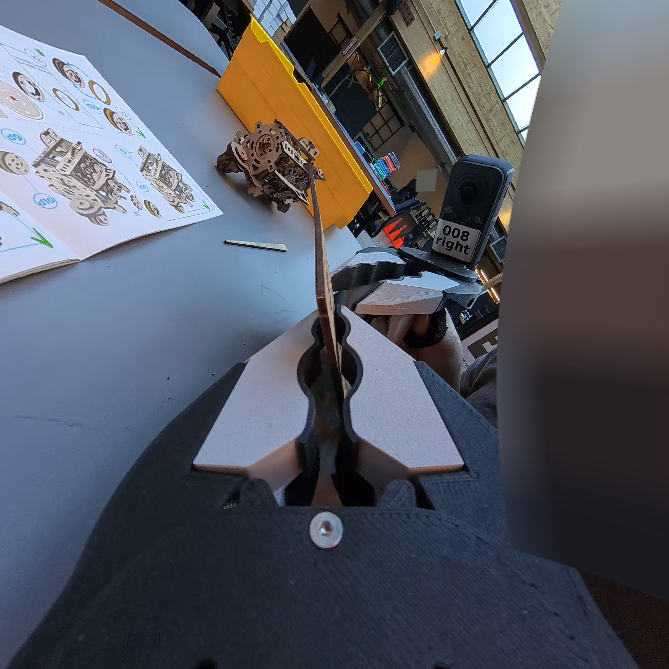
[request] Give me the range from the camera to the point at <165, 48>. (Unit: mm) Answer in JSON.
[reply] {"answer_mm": 356}
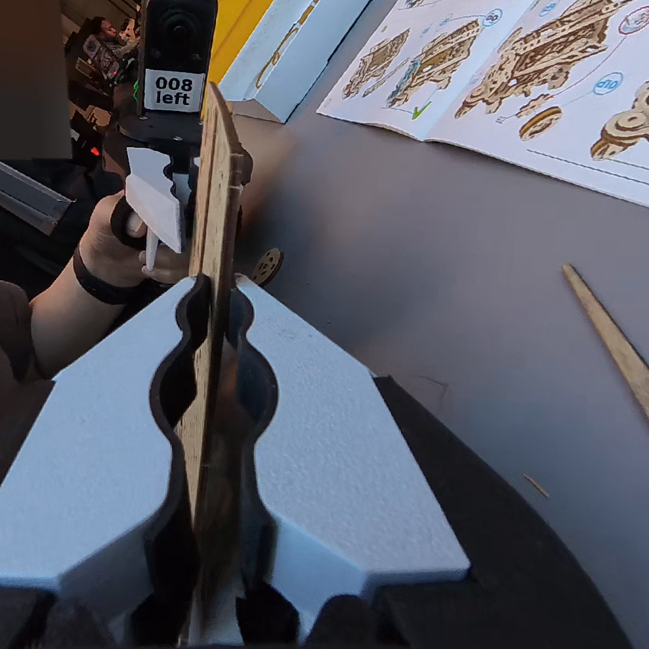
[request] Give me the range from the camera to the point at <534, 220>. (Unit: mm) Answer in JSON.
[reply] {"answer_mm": 187}
